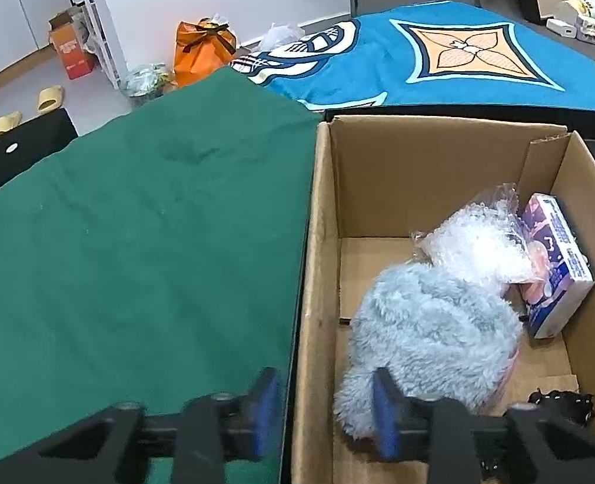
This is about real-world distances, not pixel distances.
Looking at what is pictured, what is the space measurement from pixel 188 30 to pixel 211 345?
118.8 cm

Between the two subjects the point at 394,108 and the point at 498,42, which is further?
the point at 498,42

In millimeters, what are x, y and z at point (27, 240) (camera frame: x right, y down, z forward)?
(-264, -6, 371)

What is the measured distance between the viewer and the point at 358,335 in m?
0.185

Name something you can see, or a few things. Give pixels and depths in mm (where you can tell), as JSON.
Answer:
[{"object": "orange bag", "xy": [204, 48], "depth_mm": 1205}, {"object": "green cloth", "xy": [86, 257], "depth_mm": 344}, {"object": "clear bubble-wrap bag", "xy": [475, 245]}, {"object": "purple tissue pack", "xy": [557, 269], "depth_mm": 200}, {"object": "fluffy blue-grey plush", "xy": [428, 328], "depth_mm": 169}]

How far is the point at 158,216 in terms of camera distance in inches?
14.29

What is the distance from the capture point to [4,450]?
234 millimetres

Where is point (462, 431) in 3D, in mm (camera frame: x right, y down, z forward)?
(34, 39, 79)

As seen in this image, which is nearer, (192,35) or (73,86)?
(192,35)

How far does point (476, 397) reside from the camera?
0.155 metres

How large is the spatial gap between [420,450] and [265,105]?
416 mm

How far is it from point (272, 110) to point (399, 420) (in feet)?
1.301

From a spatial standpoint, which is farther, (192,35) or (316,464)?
(192,35)

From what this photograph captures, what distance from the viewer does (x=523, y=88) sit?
1.400 feet

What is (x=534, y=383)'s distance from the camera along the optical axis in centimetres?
20.6

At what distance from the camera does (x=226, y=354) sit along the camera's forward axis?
26.8 cm

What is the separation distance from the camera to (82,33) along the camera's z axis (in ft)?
5.192
